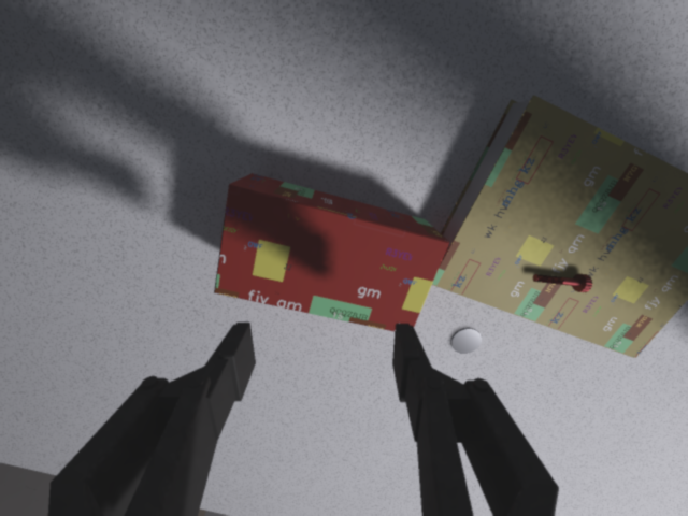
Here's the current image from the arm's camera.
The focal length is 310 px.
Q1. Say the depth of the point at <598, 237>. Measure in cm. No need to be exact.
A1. 20 cm

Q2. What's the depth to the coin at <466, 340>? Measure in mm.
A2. 246 mm

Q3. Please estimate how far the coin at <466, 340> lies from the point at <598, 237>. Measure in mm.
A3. 113 mm

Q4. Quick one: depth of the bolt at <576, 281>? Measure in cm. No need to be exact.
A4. 20 cm

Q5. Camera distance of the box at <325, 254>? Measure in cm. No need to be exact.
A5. 17 cm

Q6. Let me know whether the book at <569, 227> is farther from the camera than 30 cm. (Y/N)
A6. N

